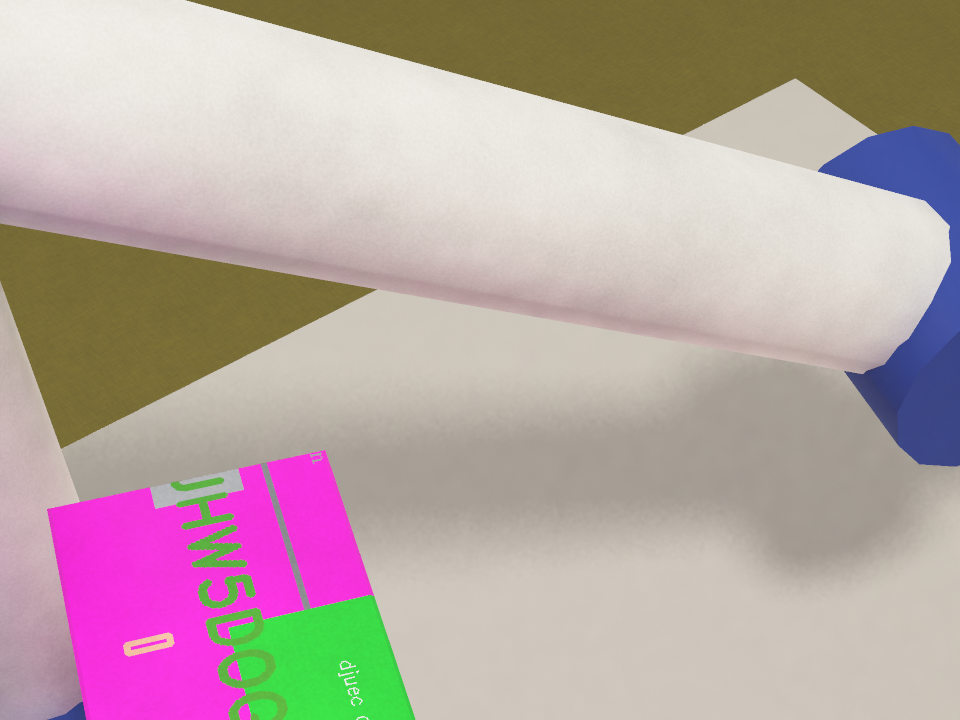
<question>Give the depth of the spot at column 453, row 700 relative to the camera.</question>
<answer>Around 0.695 m.</answer>
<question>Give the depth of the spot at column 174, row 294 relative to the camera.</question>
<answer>Around 2.009 m.</answer>
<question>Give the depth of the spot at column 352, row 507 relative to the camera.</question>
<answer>Around 0.761 m.</answer>
